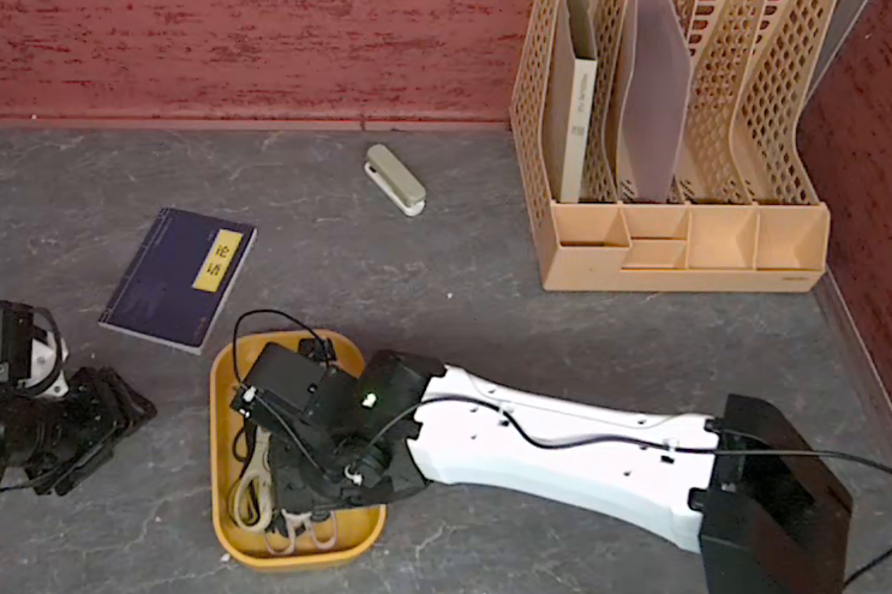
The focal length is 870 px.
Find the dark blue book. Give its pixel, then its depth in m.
(171, 295), 1.043 m
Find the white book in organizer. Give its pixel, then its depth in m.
(576, 55), 0.884 m
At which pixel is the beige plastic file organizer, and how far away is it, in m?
(656, 106), 1.048 m
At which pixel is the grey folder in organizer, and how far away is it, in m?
(657, 103), 1.047 m
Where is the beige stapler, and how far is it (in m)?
(383, 167), 1.150 m
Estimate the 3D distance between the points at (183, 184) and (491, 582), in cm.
62.1
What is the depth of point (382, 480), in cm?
60.1
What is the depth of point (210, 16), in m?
1.127
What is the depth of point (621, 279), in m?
1.034
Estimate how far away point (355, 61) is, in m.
1.184
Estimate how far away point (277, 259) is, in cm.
108.9
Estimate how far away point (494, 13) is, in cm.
112.5
